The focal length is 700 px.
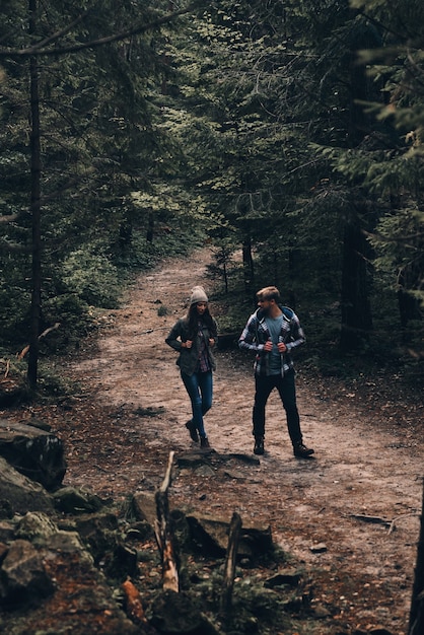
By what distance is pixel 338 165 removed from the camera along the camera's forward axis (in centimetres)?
983

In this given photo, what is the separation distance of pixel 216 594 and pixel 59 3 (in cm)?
995

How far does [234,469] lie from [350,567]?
304 cm

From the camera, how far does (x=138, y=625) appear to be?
4.99m

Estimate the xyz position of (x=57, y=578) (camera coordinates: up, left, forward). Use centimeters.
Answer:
(-189, 112, 507)

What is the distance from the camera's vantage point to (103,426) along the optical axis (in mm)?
11656

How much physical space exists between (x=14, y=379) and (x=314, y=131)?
26.9 feet

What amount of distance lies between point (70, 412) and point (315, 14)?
904 cm

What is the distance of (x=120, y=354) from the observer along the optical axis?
1727 cm

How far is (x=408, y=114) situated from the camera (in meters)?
4.81

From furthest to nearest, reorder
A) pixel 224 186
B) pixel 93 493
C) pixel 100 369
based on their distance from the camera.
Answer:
pixel 224 186 > pixel 100 369 > pixel 93 493

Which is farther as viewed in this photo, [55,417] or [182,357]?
[55,417]

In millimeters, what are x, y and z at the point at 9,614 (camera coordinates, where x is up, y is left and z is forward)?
(-2001, 1364, 4715)

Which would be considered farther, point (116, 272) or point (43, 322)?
point (116, 272)

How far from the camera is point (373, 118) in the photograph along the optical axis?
15.1m

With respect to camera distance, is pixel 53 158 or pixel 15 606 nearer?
pixel 15 606

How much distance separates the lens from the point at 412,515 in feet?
24.9

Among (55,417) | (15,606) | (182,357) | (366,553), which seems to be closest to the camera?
(15,606)

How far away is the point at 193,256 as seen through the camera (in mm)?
32750

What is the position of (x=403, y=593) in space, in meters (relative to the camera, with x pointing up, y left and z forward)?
(-2.46, -1.70, 6.23)

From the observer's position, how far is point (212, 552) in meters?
6.67

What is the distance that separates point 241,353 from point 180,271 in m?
13.4

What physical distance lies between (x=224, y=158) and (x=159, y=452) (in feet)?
33.6
